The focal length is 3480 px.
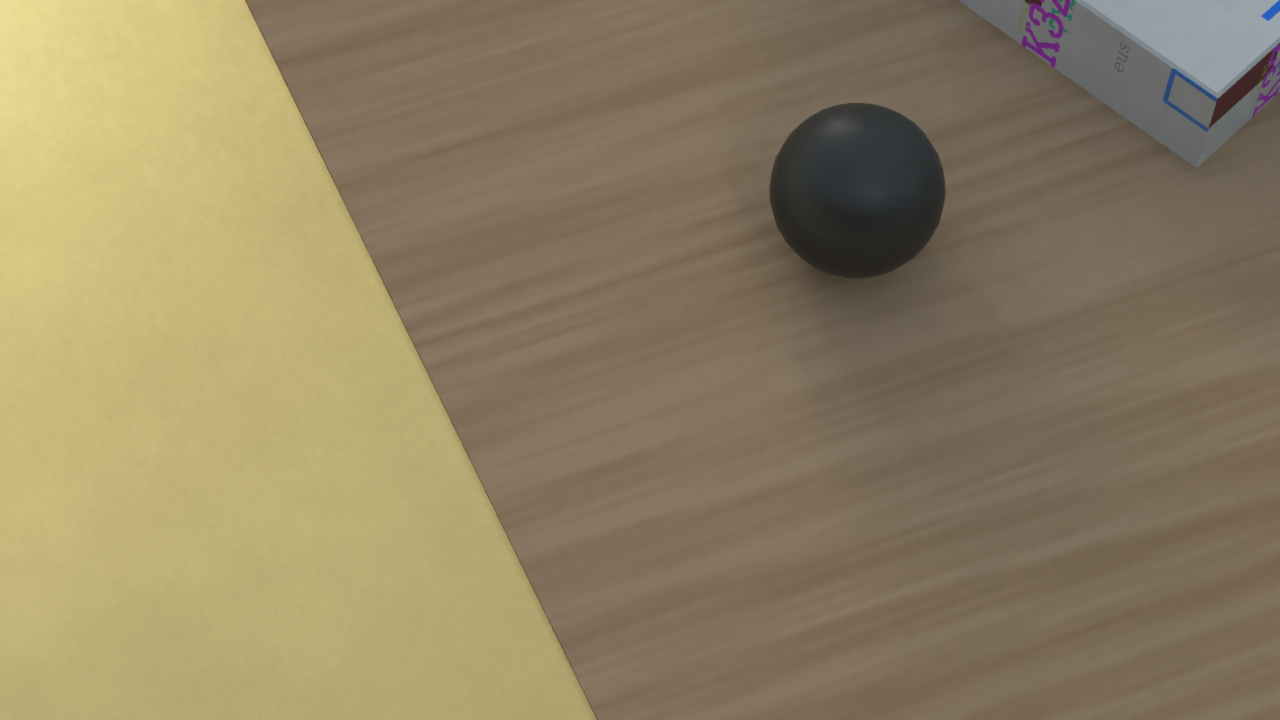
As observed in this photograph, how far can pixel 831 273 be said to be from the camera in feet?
2.582

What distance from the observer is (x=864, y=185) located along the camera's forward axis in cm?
76.9

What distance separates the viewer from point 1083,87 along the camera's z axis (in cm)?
83.5

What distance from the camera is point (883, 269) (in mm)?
782

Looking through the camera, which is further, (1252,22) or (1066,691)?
(1252,22)

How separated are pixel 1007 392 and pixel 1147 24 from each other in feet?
0.321

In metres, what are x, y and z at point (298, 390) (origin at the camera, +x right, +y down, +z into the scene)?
(-0.076, 0.007, 0.773)

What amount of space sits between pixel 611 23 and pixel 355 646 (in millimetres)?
184

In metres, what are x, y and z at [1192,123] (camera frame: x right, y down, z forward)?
(0.129, -0.055, 0.814)

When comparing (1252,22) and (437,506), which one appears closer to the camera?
(437,506)

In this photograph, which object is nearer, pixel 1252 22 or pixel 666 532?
pixel 666 532

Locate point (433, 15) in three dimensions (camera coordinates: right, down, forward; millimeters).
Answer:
(-50, -83, 838)

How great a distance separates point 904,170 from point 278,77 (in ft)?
0.512

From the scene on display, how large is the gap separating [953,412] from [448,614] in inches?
4.90

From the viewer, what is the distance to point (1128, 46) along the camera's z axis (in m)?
0.814

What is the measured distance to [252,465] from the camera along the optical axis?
0.761 metres

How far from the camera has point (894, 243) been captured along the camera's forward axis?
30.52 inches

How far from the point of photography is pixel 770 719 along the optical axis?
2.396 feet

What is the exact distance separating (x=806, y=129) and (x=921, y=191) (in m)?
0.030

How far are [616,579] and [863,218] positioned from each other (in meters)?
0.098

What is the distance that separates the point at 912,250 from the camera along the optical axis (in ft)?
2.562
